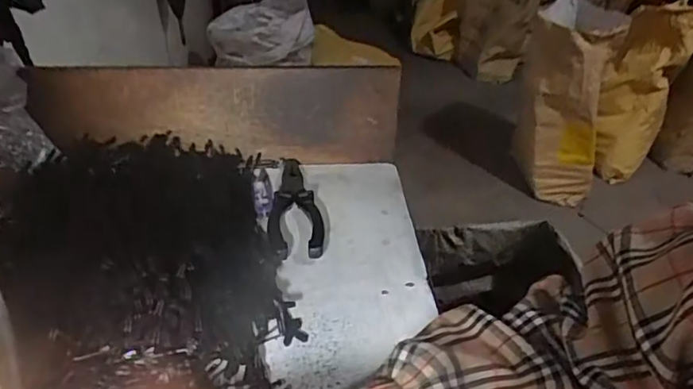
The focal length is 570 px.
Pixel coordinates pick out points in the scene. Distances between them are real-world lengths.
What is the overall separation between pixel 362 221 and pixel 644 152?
2.084 m

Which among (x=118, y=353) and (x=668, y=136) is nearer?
(x=118, y=353)

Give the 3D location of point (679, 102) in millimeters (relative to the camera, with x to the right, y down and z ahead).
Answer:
(1279, -355, 2174)

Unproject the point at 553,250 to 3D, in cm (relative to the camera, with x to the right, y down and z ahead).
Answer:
(32.7, 8.9, 89.6)

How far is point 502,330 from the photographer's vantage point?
0.319 meters

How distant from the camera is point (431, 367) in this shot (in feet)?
0.936

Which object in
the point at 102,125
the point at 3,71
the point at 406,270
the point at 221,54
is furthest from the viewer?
the point at 221,54

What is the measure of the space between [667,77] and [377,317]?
83.08 inches

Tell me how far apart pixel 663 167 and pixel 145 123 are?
7.397 feet

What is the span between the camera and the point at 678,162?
2.298 m

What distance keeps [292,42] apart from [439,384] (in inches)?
99.33

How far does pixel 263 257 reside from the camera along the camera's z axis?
18.48 inches

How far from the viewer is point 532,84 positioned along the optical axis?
227.7cm

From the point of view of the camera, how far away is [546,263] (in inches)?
36.01

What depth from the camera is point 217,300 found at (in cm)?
41.9

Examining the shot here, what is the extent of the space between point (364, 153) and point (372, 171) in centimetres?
2.4

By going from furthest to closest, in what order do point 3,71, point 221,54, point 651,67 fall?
point 221,54 > point 651,67 > point 3,71

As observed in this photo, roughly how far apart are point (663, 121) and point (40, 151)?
2284 millimetres

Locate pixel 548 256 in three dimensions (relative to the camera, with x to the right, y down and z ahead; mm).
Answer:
(323, 100, 906)

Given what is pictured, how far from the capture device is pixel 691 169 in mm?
2306

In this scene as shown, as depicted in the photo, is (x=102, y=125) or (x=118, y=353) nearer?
(x=118, y=353)

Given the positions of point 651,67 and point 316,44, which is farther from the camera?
point 316,44

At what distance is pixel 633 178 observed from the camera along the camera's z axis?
227.3 centimetres
